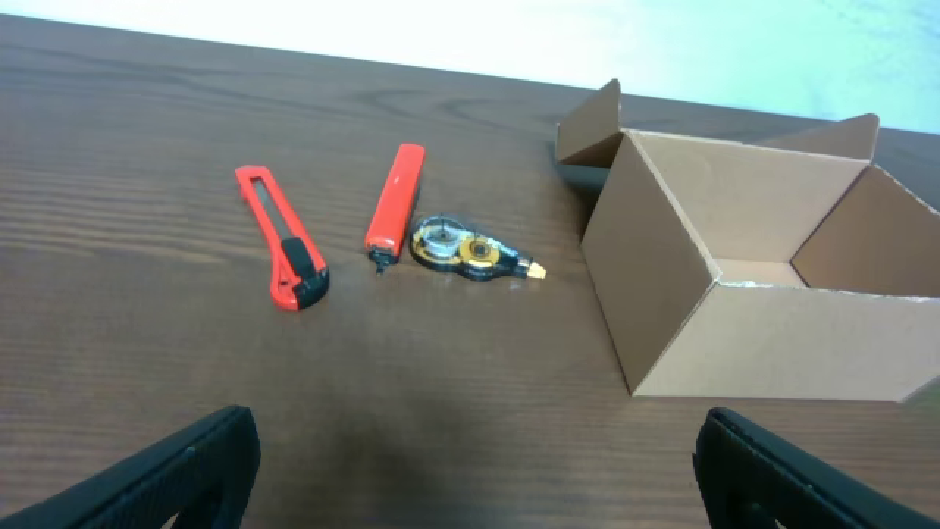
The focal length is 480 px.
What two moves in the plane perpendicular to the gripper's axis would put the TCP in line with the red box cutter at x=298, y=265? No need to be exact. 107 millimeters to the left / 56 millimeters down
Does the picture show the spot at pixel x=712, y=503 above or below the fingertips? below
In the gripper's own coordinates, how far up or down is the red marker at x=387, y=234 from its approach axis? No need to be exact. 42 millimeters down
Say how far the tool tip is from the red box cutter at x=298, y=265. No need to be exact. 226 millimeters
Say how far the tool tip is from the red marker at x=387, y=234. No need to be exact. 219 millimeters
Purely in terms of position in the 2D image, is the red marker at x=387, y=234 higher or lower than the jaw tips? higher
